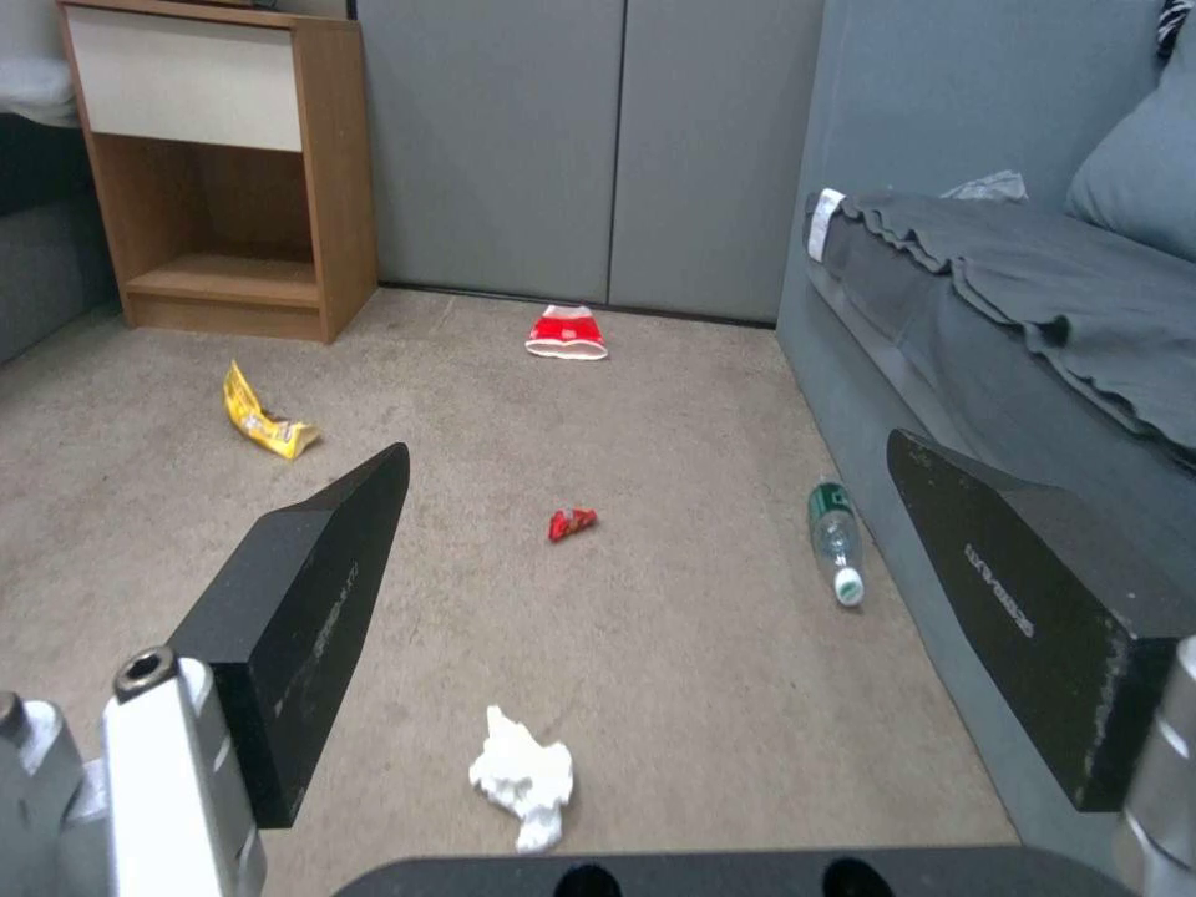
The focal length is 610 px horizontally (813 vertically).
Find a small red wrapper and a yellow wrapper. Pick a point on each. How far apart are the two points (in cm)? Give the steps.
Small red wrapper: at (567, 521), depth ~ 76.6 cm
Yellow wrapper: at (284, 437), depth ~ 84.9 cm
Offset in the image plane ~ 41.0 cm
Depth offset = 84.9 - 76.6 = 8.3 cm
Total distance = sqrt(offset in the image plane**2 + depth offset**2) = sqrt(41.0**2 + 8.3**2) = 41.8 cm
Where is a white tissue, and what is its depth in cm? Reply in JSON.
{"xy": [525, 776], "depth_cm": 48.1}
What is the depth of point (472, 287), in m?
1.379
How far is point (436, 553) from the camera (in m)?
0.713
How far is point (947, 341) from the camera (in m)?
0.579
